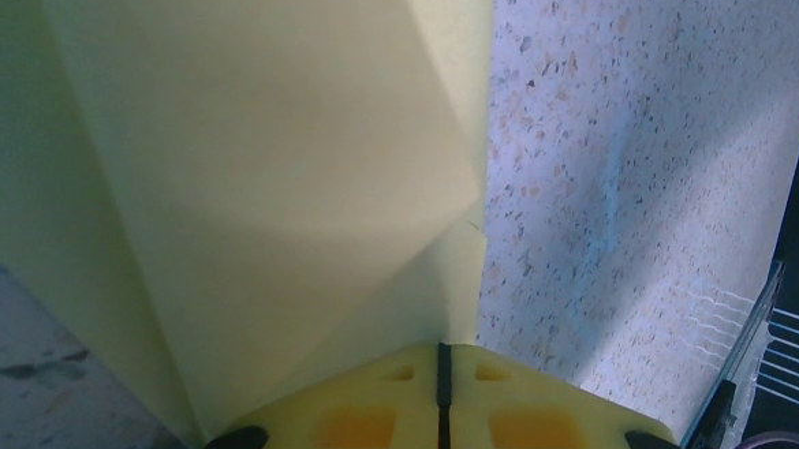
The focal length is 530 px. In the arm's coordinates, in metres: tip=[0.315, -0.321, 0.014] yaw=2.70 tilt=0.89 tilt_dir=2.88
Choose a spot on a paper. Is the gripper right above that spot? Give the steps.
Paper: at (275, 53)
Spot straight below the gripper: (423, 360)
Gap right in the image ≈ -0.025 m
Gap up in the image ≈ 0.057 m
Image right, in the arm's axes = (cos(yaw), sin(yaw)) = (cos(2.70), sin(2.70)) = (-0.904, 0.427)
Image up, in the arm's axes = (-sin(yaw), cos(yaw)) = (-0.427, -0.904)
Move = gap right * image right + gap up * image up = -0.025 * (-0.904, 0.427) + 0.057 * (-0.427, -0.904) = (-0.002, -0.062) m
Target = tip + move = (0.315, -0.321) + (-0.002, -0.062) = (0.313, -0.383) m
Distance to move = sqrt((-0.002)^2 + (-0.062)^2) = 0.062 m
Lined up (within 0.02 m)? 0.062 >= 0.02, so no
